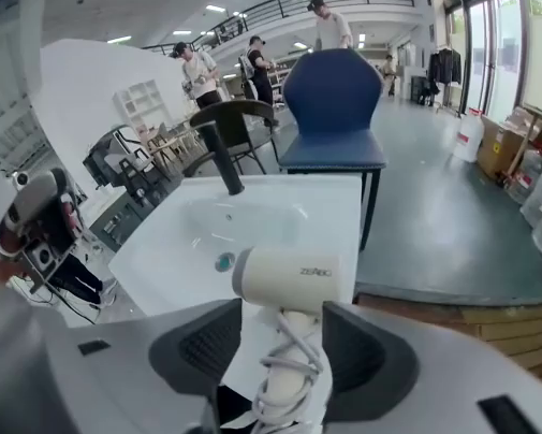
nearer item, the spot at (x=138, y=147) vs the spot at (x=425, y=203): The spot at (x=425, y=203).
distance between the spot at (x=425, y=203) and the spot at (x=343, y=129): 74.5 cm.
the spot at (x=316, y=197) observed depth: 31.9 cm.
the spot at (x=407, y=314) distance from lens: 48.8 cm.
